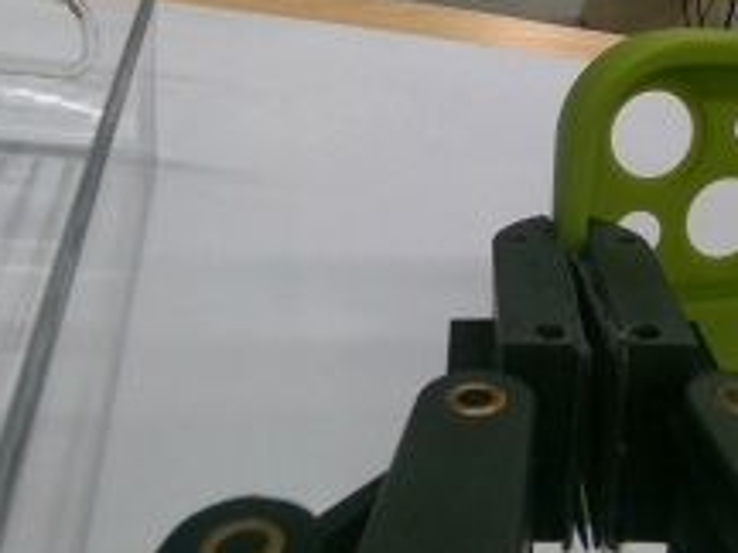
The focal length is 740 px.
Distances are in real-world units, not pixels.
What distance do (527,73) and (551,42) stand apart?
0.300ft

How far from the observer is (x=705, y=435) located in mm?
62

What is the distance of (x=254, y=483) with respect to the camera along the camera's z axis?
198 millimetres

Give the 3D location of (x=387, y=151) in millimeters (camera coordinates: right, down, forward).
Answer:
(9, -53, 317)

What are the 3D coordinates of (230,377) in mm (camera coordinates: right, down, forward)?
(-38, 28, 221)

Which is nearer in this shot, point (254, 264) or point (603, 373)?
point (603, 373)

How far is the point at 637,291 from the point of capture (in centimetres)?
8.1

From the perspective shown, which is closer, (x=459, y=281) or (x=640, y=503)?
(x=640, y=503)

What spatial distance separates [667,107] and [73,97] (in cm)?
29.8

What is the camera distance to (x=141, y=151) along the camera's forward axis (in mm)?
289

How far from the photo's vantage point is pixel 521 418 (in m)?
0.068

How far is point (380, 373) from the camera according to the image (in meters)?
0.229

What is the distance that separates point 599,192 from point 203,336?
15.8cm

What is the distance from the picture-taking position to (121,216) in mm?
263

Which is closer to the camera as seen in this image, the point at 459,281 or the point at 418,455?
the point at 418,455

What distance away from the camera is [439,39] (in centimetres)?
40.2

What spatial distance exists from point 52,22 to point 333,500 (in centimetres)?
24.7

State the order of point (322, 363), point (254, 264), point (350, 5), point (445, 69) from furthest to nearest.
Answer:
1. point (350, 5)
2. point (445, 69)
3. point (254, 264)
4. point (322, 363)

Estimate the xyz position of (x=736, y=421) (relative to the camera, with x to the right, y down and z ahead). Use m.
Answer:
(0.033, 0.013, 0.063)

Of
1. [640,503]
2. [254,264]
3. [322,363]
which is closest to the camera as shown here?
[640,503]

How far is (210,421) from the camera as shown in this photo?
209mm

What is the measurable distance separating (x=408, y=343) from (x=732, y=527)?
18.4 cm

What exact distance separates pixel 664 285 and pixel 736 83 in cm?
2.9
